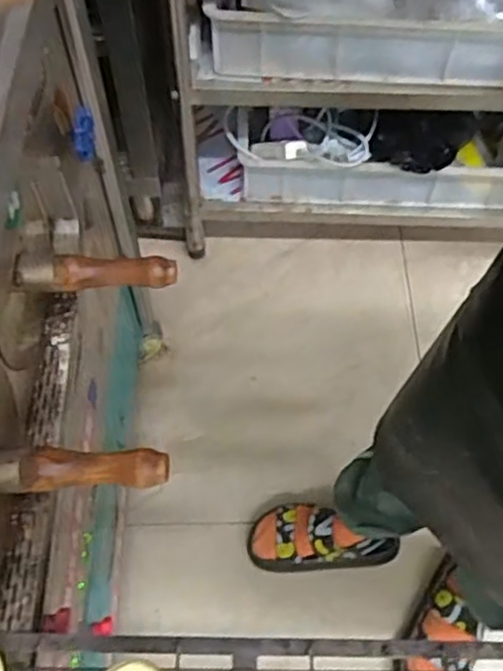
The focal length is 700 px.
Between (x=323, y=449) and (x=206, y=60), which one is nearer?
(x=206, y=60)

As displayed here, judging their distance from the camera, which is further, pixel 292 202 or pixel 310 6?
pixel 292 202

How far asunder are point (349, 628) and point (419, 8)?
1027 mm

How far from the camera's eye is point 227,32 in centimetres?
105.9

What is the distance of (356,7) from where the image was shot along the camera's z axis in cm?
112.4

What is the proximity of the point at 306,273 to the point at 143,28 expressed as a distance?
0.620 m

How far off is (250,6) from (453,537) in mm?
855

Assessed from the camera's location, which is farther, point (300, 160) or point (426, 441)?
point (300, 160)

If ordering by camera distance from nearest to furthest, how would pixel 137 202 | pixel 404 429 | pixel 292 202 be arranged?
pixel 404 429, pixel 292 202, pixel 137 202

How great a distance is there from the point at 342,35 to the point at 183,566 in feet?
3.000

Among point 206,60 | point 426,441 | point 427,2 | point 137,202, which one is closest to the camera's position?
point 426,441

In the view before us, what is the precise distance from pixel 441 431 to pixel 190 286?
2.687 ft

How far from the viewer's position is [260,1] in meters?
1.096

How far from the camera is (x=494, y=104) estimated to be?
115.9cm

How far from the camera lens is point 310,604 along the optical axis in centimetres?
123.6

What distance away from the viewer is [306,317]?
1497mm

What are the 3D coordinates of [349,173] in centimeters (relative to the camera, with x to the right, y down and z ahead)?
(19.5, -32.1, 135.6)

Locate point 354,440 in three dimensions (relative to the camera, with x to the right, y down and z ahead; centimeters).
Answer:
(20.3, 20.1, 138.2)

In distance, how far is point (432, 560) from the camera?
4.073ft

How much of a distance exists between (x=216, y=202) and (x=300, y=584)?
0.735m

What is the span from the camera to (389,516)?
107.7 cm

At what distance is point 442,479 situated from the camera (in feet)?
2.743

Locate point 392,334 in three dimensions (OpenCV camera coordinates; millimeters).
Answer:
(301, -5, 1477)
